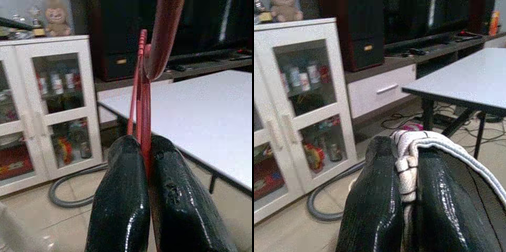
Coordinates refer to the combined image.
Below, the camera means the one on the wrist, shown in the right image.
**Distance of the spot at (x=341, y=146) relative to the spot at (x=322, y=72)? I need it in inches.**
15.7

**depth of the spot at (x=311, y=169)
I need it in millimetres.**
1087

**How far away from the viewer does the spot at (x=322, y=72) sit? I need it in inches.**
38.2

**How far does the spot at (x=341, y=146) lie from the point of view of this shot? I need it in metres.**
1.161

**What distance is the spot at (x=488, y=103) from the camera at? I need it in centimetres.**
47.3

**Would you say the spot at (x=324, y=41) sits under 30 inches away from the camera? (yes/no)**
no

